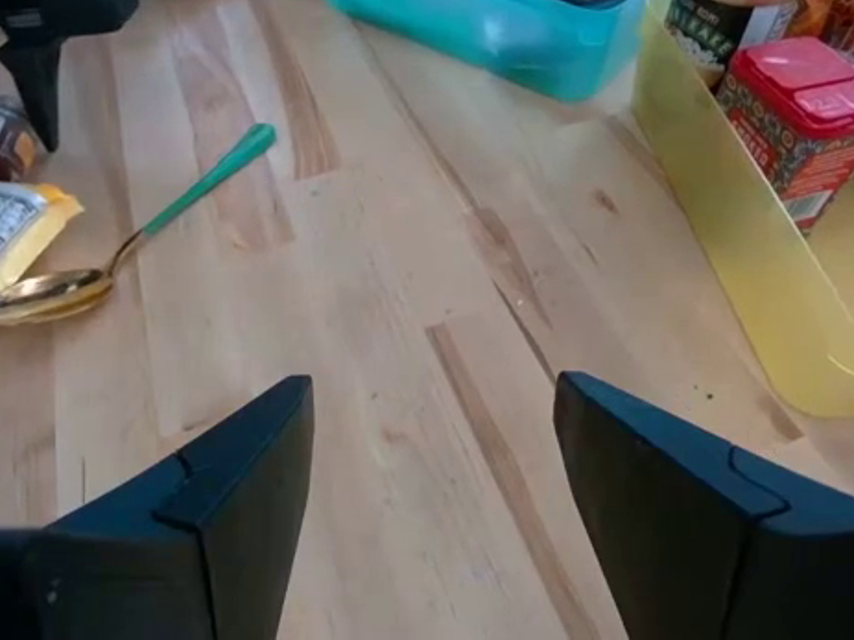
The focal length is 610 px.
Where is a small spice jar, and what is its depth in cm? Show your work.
Location: (810, 113)
Edge pixels: (731, 68), (853, 169)
Size in the image = √((853 - 731)² + (169 - 68)²) = 158 px
Actual size ≈ 7.3 cm
Depth = focal length · actual size / size in the image = 610 · 7.3 / 158 = 28.2 cm
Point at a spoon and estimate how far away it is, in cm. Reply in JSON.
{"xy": [48, 297], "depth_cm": 29.8}
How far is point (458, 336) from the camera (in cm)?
29.6
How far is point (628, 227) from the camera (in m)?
0.332
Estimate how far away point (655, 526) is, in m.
0.080
